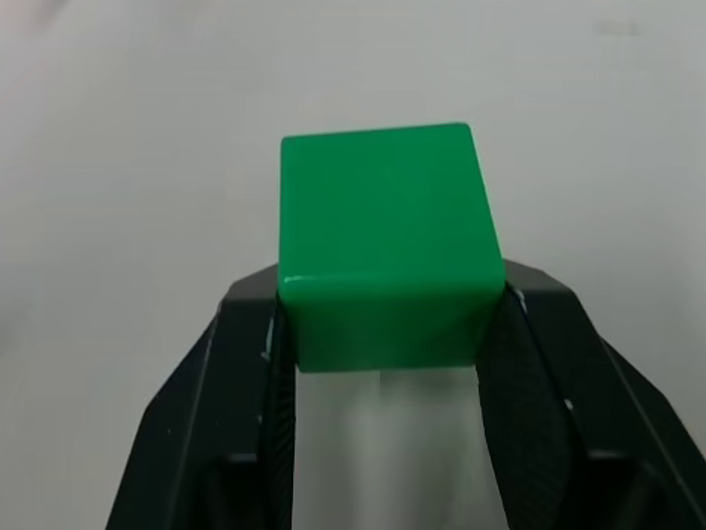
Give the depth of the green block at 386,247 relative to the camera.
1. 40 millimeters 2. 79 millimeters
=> 2
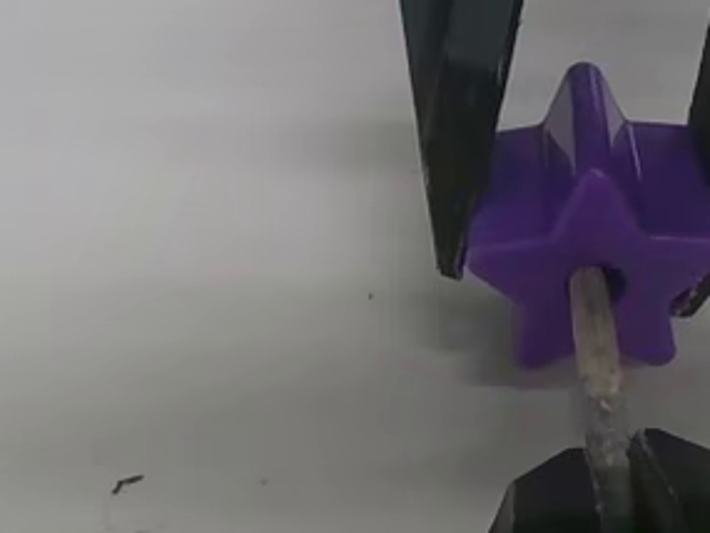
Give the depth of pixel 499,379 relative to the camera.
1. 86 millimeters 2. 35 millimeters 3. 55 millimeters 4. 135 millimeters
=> 4
